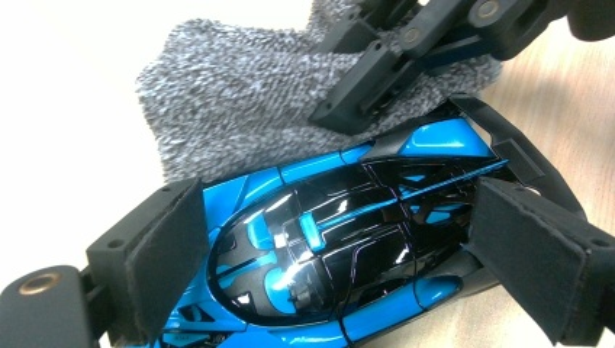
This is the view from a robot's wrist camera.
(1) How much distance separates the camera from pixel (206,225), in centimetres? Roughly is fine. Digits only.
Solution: 10
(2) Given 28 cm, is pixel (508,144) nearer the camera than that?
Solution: Yes.
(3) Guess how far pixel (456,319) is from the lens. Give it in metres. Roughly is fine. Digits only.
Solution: 0.11
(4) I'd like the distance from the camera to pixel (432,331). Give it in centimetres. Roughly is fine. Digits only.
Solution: 11
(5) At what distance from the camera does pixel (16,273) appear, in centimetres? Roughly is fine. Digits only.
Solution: 11
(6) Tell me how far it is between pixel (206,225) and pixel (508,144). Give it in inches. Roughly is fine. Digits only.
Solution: 4
